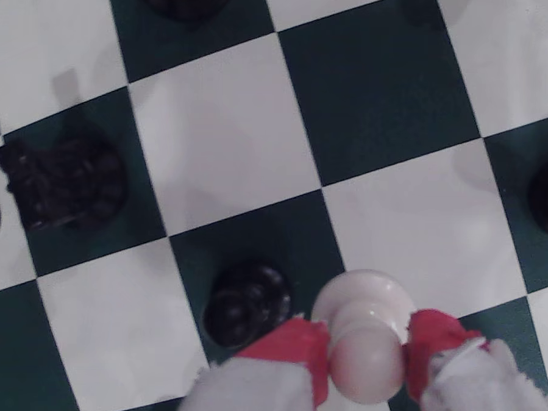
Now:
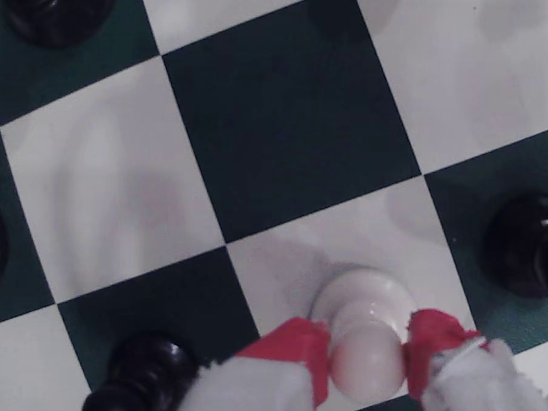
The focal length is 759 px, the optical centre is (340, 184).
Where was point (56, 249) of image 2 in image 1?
[174, 188]
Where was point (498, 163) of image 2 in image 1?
[542, 131]
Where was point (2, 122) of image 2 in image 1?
[131, 80]
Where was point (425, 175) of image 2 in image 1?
[483, 138]
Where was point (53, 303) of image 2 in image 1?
[166, 236]
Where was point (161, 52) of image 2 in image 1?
[277, 30]
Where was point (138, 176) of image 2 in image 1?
[252, 129]
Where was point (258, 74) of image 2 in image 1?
[356, 52]
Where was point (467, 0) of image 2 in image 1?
[520, 4]
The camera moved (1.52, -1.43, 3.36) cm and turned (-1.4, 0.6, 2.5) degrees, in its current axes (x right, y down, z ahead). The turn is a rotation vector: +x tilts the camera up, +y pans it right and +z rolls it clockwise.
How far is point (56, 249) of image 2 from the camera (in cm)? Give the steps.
Same point in image 1: (174, 188)
Lens distortion: too large to triangulate
Estimated depth ≈ 13.7 cm
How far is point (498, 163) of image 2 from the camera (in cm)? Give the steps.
Same point in image 1: (542, 131)
Lens distortion: too large to triangulate
Estimated depth ≈ 13.3 cm
